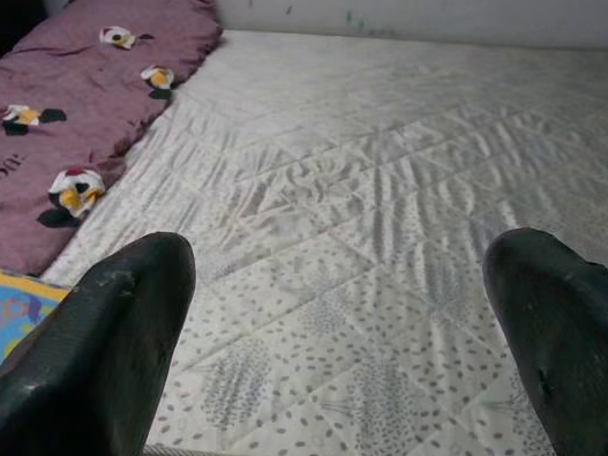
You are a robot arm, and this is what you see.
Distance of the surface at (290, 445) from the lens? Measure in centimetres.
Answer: 42.3 cm
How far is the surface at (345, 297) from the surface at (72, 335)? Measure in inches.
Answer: 20.3 in
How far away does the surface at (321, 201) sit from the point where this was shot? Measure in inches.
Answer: 28.6 in
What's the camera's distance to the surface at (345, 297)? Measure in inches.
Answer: 22.3 in
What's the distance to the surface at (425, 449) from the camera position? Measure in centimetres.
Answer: 41.9 cm
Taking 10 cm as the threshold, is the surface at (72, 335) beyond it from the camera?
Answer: Nope
